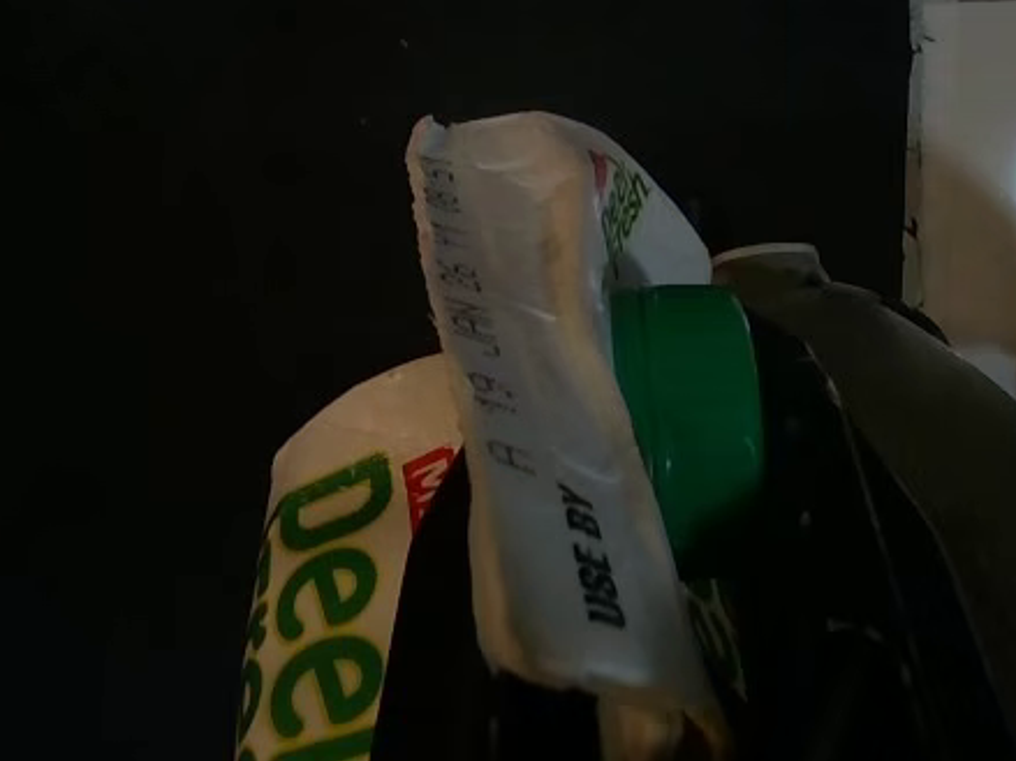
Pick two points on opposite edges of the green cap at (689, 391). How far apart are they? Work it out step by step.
Physical size ≈ 2.5 cm
Edges: (673, 285), (715, 557)
Size in the image = sqrt((715 - 673)^2 + (557 - 285)^2) = 275 px
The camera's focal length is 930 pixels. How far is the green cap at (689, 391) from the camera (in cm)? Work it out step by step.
Depth = focal length * physical size / size in the image = 930 * 2.5 / 275 = 8.5 cm
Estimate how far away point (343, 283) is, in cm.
59.3
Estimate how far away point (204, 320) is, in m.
0.60
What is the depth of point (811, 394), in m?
0.08
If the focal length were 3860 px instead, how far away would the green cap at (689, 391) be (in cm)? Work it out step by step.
Depth = focal length * physical size / size in the image = 3860 * 2.5 / 275 = 35.1 cm
